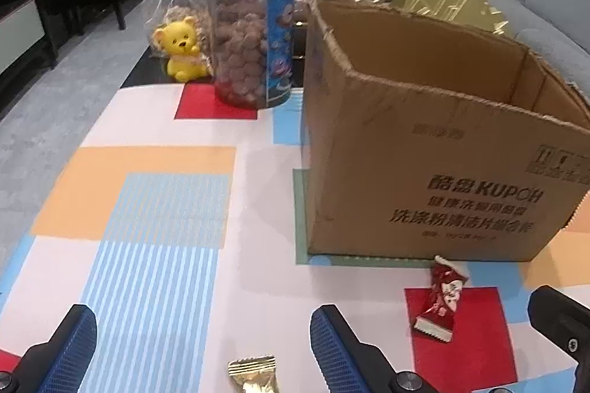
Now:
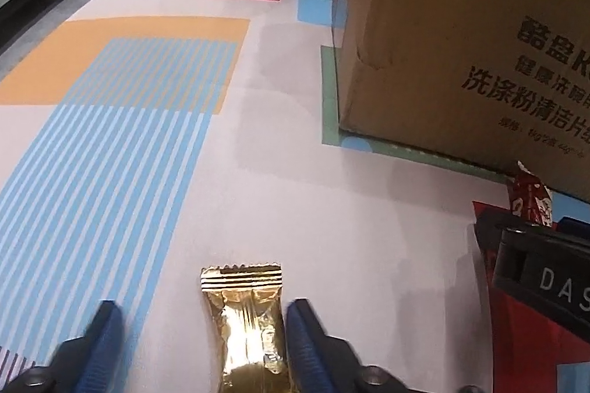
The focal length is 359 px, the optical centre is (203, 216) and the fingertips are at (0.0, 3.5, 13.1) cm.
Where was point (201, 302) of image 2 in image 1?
[229, 382]
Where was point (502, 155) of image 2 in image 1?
[428, 251]
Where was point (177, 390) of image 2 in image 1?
out of view
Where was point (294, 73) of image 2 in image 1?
[274, 202]
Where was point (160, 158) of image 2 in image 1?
[188, 288]
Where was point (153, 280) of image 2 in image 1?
[198, 371]
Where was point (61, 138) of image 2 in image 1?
[111, 272]
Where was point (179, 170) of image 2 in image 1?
[202, 297]
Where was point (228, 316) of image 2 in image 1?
[246, 388]
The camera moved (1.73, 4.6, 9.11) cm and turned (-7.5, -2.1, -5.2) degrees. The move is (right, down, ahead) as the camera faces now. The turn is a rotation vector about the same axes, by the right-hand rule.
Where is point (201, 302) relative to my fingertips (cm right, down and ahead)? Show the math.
In image 1: (229, 382)
Lens distortion: too large to triangulate
Depth ≈ 13.3 cm
Right of the camera = (x - centre x) * depth / focal length = (201 - 203) * 13.3 / 359 = -0.1 cm
Down from the camera = (y - centre y) * depth / focal length = (302 - 216) * 13.3 / 359 = 3.2 cm
From the fingertips = (right, down, depth) - fingertips = (-0.1, 3.2, 13.3) - (0.0, 3.5, 13.1) = (-0.1, -0.3, 0.2) cm
Between the fingers? yes
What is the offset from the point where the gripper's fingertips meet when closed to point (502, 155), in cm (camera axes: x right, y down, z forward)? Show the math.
In image 1: (428, 251)
Lens distortion: too large to triangulate
Depth ≈ 14.7 cm
Right of the camera ≈ 16.8 cm
Down from the camera ≈ -3.4 cm
From the fingertips = (right, down, depth) - fingertips = (16.8, -3.4, 14.7) - (0.0, 3.5, 13.1) = (16.8, -6.9, 1.6) cm
Between the fingers? no
